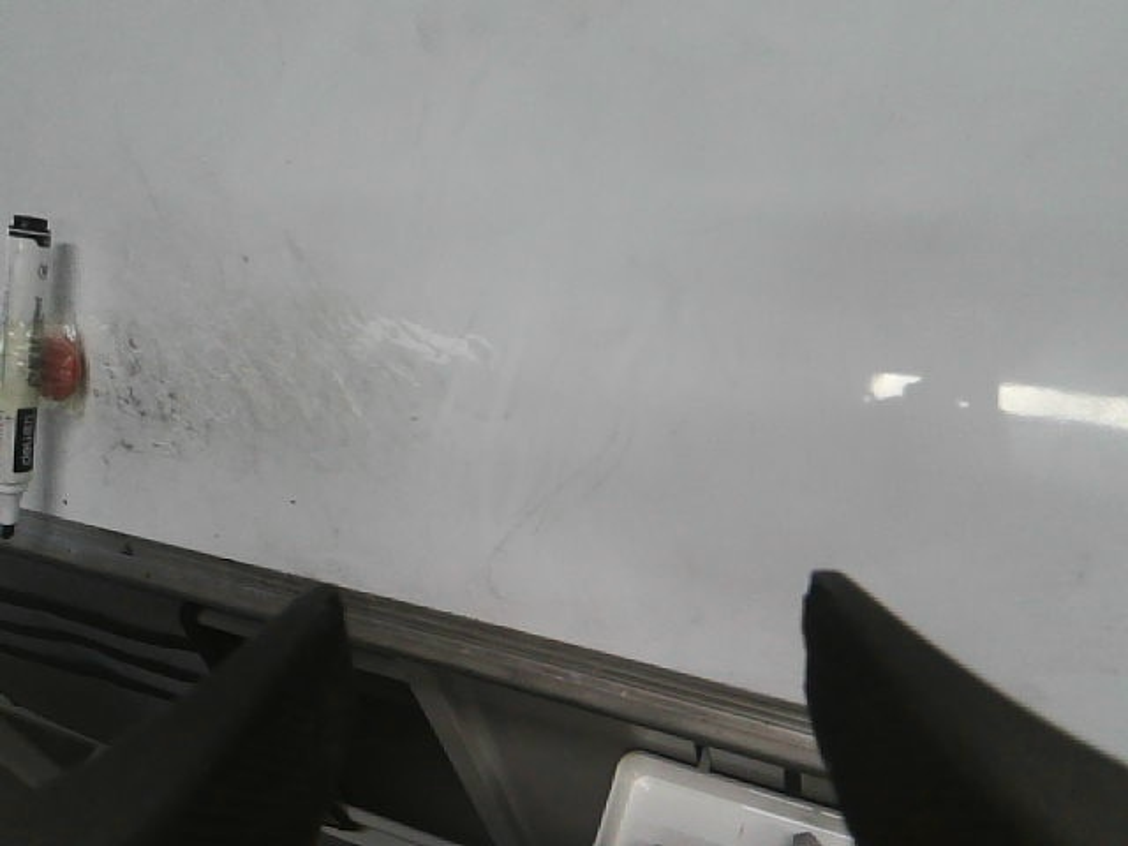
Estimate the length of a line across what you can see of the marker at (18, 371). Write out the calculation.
Physical size ≈ 14.5 cm
Opposite edges: (6, 538), (30, 216)
Apparent size = √((30 - 6)² + (538 - 216)²) = 323 px
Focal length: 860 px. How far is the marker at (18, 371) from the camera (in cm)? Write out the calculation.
Distance from the camera = focal length · physical size / apparent size = 860 · 14.5 / 323 = 38.6 cm
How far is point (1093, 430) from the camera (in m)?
0.235
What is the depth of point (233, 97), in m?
0.343
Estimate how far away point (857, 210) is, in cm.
25.5
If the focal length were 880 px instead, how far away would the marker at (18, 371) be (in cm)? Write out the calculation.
Distance from the camera = focal length · physical size / apparent size = 880 · 14.5 / 323 = 39.5 cm
